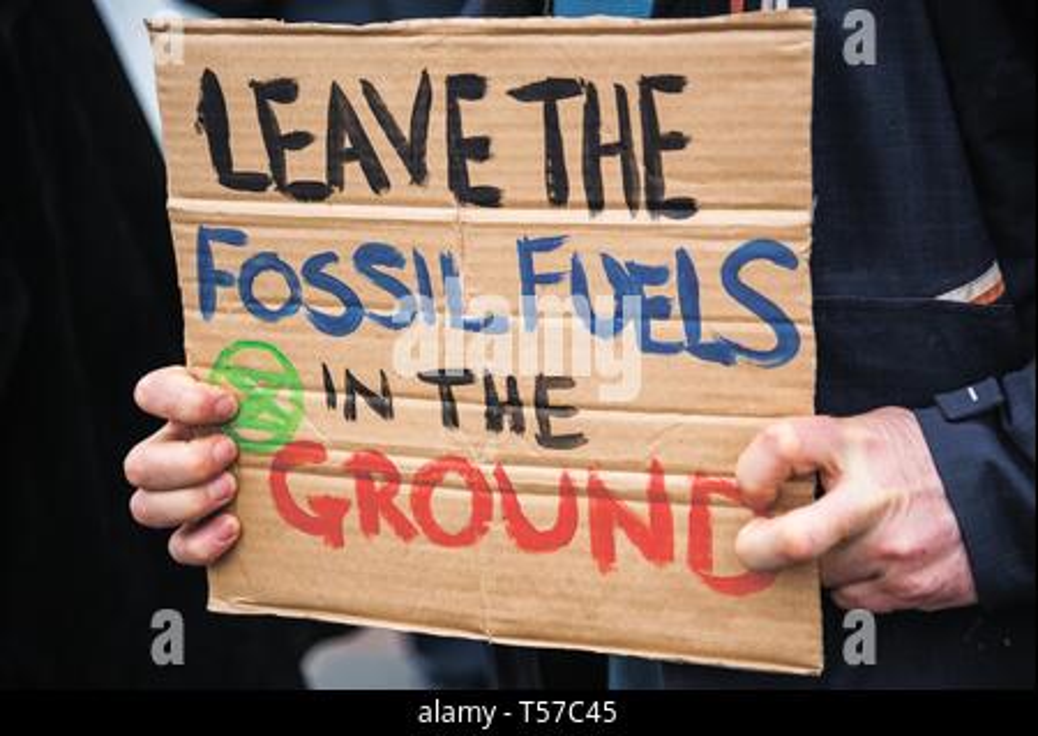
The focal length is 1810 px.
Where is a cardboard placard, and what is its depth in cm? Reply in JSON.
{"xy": [504, 321], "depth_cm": 76.2}
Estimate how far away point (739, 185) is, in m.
0.72
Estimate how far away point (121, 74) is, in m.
1.06
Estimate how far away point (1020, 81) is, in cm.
74.4
